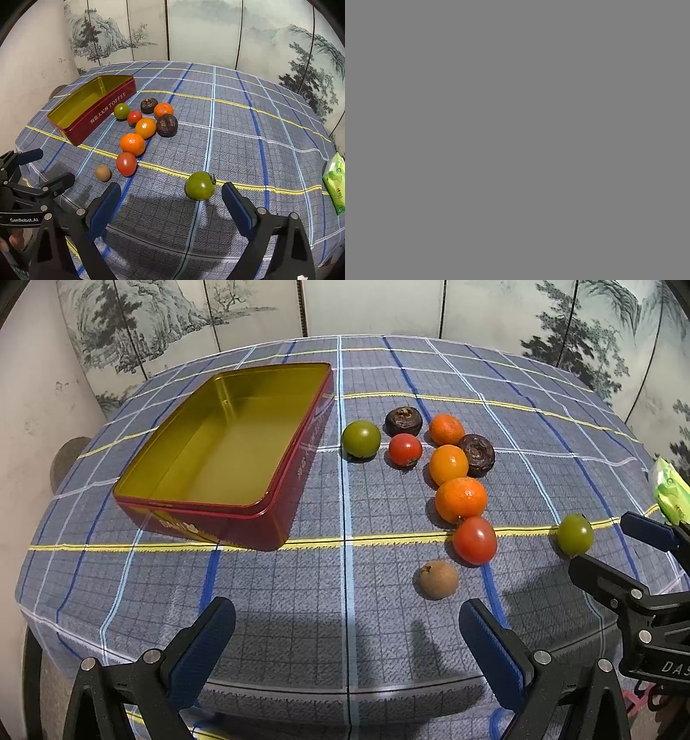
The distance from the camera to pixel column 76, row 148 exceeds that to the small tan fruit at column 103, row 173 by 58mm.
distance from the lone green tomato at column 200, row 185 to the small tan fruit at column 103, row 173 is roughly 133mm
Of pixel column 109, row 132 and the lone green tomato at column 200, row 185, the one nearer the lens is the lone green tomato at column 200, row 185.
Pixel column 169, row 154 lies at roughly 210mm from the camera.
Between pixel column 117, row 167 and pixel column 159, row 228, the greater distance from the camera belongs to pixel column 117, row 167.
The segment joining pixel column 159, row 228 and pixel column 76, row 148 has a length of 227mm.
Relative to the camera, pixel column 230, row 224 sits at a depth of 137mm.
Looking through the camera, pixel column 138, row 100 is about 320mm away.
